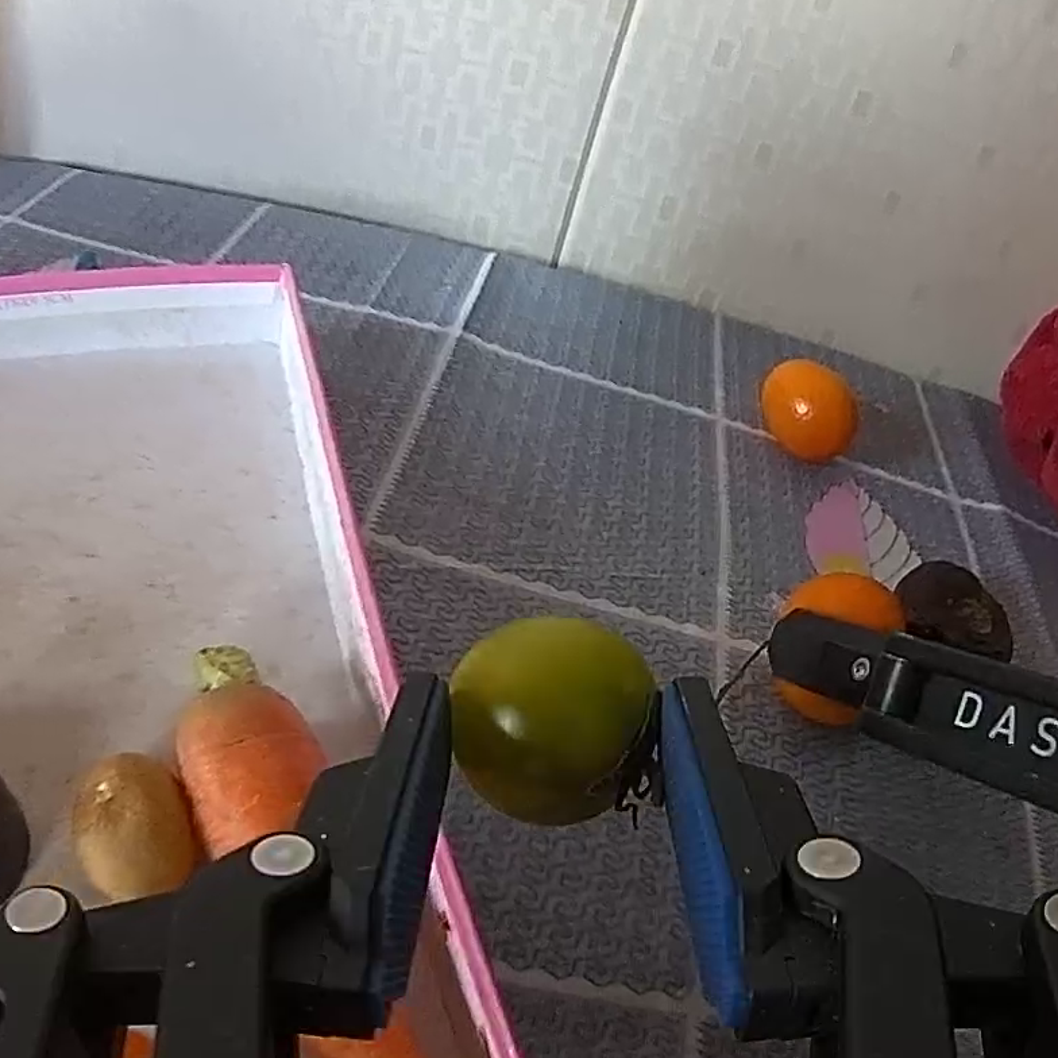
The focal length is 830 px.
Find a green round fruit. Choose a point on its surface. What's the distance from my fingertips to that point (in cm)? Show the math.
Where the fingertips would meet: at (549, 696), depth ≈ 13.1 cm
Green round fruit: at (553, 698), depth ≈ 11.4 cm
Ahead = object depth - fingertip depth = 11.4 - 13.1 = -1.7 cm
Right of the fingertips ≈ 0.1 cm
Down from the fingertips ≈ -0.4 cm
Total distance = sqrt(ahead^2 + right^2 + down^2) = sqrt((-1.7)^2 + 0.1^2 + (-0.4)^2) = 1.7 cm
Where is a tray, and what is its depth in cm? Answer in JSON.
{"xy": [20, 491], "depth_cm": 19.8}
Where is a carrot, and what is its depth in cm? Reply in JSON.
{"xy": [246, 748], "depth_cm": 14.0}
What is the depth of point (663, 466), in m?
0.28
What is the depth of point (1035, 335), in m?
0.35
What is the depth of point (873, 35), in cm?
28.3
